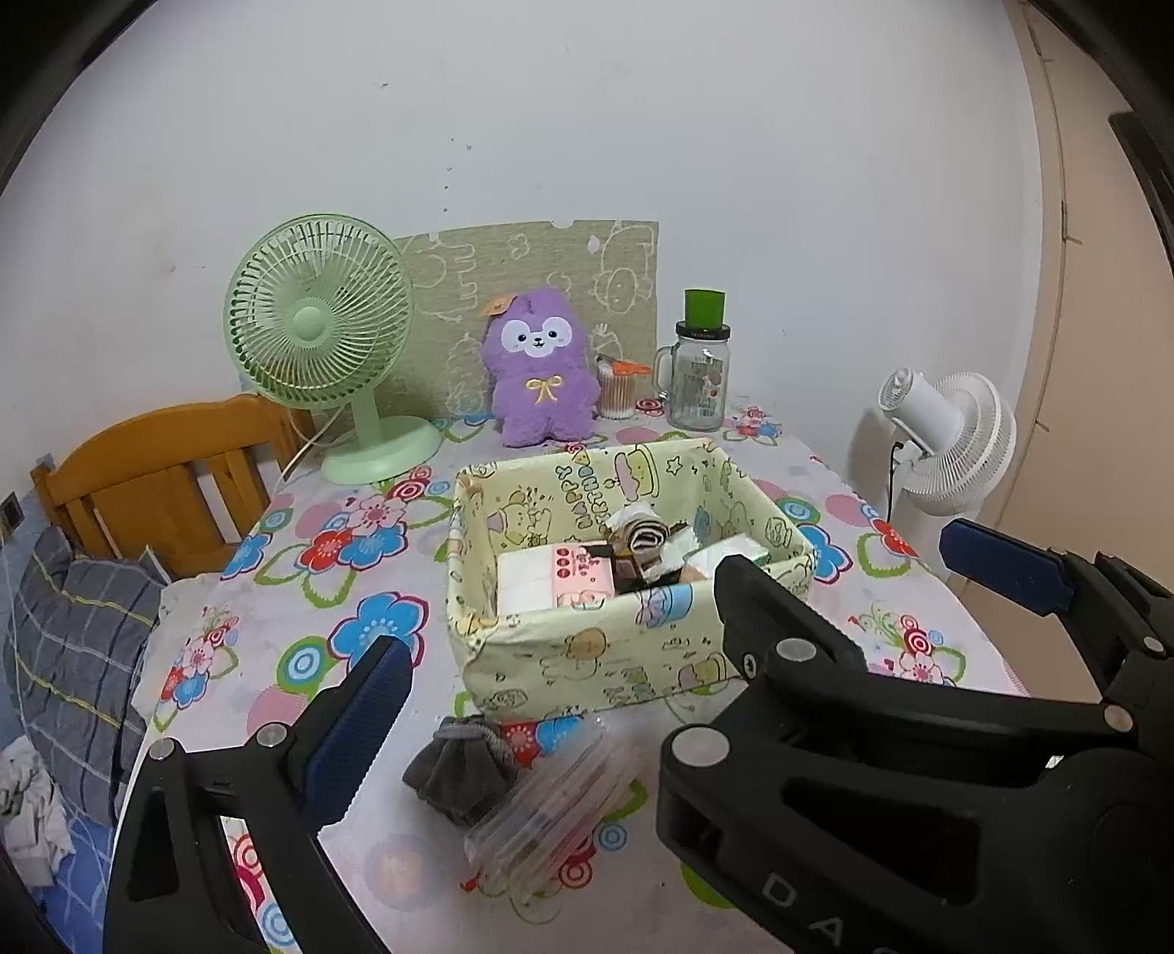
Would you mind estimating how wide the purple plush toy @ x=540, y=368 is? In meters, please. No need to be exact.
0.14 meters.
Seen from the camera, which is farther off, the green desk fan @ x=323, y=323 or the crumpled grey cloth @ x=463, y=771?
The green desk fan.
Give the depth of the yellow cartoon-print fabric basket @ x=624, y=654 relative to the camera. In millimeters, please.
217 millimeters.
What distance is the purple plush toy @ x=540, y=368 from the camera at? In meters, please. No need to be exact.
0.53 meters.
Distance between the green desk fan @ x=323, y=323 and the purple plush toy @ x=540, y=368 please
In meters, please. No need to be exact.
0.26 meters.
